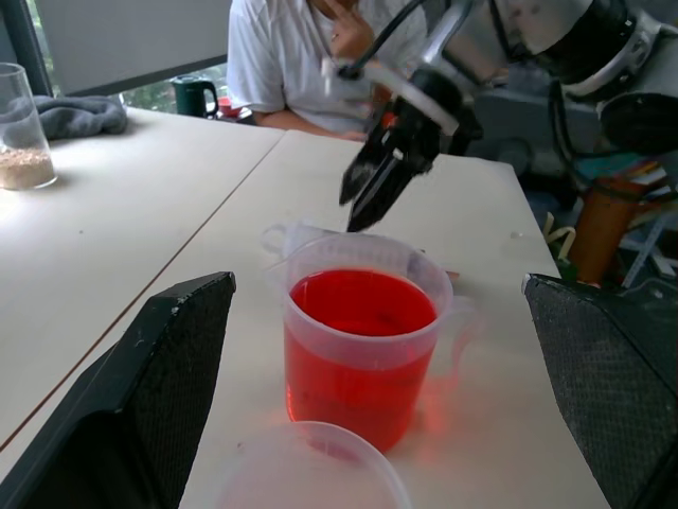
<question>Guess how far the point at (309, 373) is from the lens. Use centimeters. Just the number.</question>
<answer>21.1</answer>
<question>Guess how far the point at (477, 282) is from the lens. Use centimeters. Just the number.</question>
<answer>39.7</answer>
<question>Guess how far the point at (628, 358) is from the lens. Use centimeters. Just the number.</question>
<answer>6.5</answer>
<question>Guess how far the point at (341, 428) is from the lens. Use centimeters. Just the number.</question>
<answer>22.2</answer>
